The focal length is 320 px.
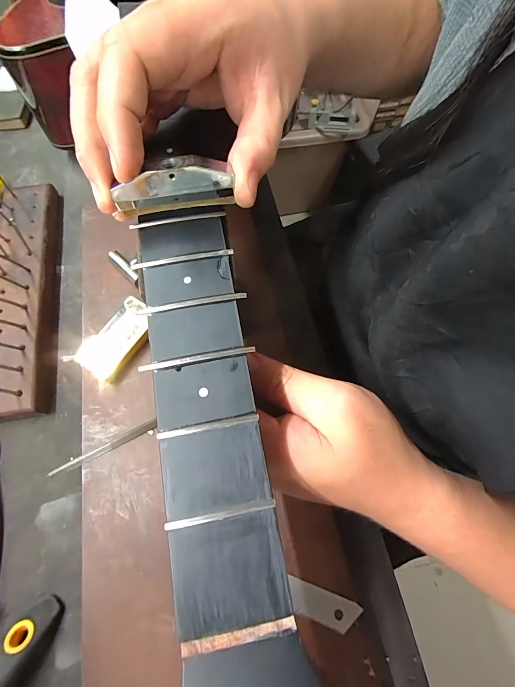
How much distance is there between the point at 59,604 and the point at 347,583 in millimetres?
197

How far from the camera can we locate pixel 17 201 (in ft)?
1.040

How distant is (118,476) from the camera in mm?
232

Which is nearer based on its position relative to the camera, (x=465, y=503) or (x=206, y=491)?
(x=206, y=491)

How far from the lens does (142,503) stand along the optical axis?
228mm

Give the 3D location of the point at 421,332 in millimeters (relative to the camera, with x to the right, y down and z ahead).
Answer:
(109, -8, 218)

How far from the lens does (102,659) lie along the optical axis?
0.201 metres

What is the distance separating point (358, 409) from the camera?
170 mm

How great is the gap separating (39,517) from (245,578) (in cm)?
20.9

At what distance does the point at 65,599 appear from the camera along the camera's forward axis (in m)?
0.226

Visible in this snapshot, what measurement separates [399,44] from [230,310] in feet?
0.937

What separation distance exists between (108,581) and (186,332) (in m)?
0.184

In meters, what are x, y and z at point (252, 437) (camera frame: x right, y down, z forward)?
(-0.003, 0.041, 0.141)

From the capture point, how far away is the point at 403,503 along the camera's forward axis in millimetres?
190

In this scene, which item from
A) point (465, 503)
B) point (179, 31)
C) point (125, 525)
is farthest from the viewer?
point (125, 525)

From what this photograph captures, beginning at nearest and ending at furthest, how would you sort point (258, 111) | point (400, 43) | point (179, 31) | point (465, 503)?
point (179, 31)
point (258, 111)
point (465, 503)
point (400, 43)

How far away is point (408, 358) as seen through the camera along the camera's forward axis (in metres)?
0.242

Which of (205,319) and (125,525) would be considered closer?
(205,319)

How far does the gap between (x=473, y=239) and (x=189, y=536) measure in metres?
0.179

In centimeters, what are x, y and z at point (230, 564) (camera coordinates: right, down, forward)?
(-1.1, 8.2, 12.4)

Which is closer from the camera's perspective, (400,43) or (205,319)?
(205,319)

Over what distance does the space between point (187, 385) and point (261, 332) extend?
155 millimetres

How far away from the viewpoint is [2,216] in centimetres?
30.3
